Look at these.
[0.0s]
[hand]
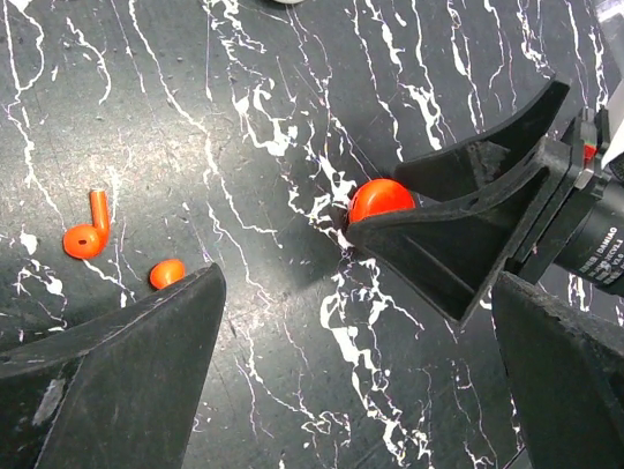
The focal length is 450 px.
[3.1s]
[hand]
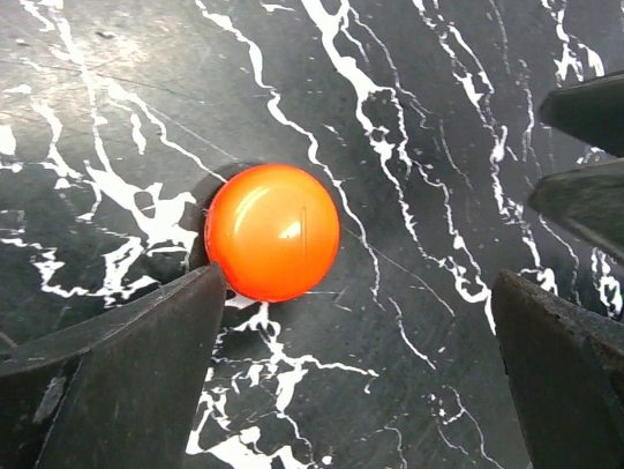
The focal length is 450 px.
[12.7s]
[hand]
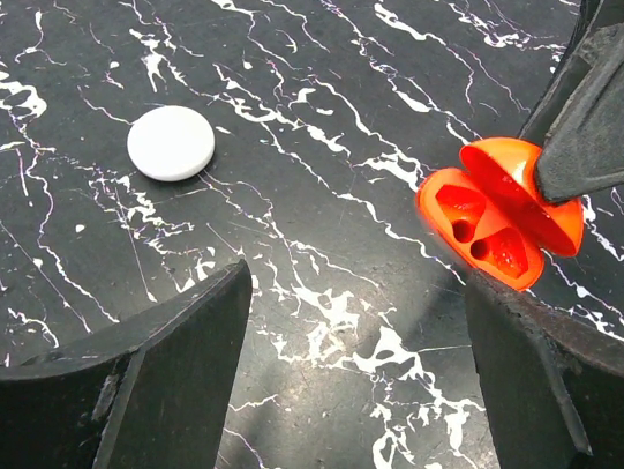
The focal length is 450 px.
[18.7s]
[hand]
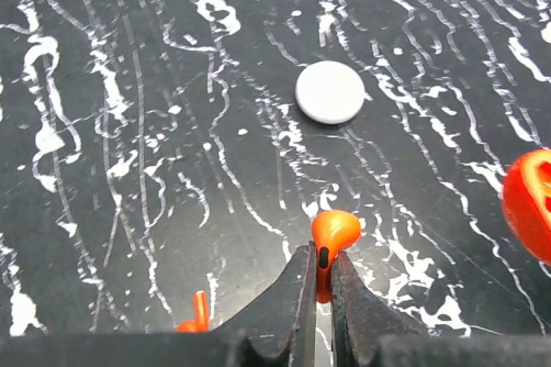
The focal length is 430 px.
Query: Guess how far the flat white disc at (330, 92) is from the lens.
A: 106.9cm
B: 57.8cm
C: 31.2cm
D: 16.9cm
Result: C
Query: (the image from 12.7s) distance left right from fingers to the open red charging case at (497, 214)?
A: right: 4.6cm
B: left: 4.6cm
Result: A
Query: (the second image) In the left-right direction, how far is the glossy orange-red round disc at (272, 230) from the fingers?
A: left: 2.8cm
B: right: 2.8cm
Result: A
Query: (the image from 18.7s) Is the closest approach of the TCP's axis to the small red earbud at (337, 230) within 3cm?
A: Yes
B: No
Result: A
